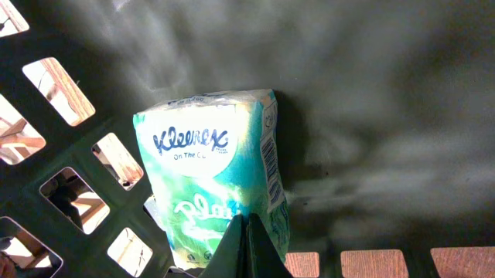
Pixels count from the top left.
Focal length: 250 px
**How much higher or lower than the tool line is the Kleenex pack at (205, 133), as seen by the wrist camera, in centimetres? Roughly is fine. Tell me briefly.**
Offset is 4 cm up.

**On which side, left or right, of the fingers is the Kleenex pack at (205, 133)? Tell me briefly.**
left

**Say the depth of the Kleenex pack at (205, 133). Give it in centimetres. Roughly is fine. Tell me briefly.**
Maybe 9 cm.

